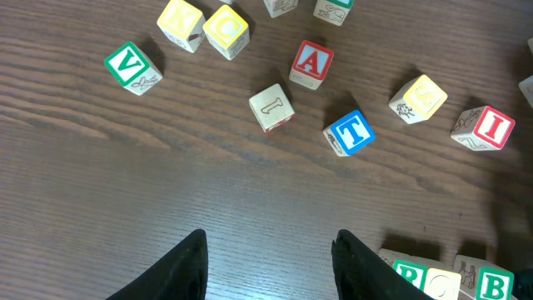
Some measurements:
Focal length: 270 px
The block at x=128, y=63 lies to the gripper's left.
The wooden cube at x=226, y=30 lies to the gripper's left.
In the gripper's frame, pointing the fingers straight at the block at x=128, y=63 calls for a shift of 11.9 centimeters to the left and 3.7 centimeters up.
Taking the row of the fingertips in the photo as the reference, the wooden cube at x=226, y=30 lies above it.
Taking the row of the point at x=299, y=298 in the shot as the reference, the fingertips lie above it.
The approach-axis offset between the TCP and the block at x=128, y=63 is 16.8 centimeters.
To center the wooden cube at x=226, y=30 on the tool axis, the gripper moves 3.6 centimeters to the left and 6.3 centimeters up.
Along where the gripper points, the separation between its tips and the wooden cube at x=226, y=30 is 18.4 centimeters.
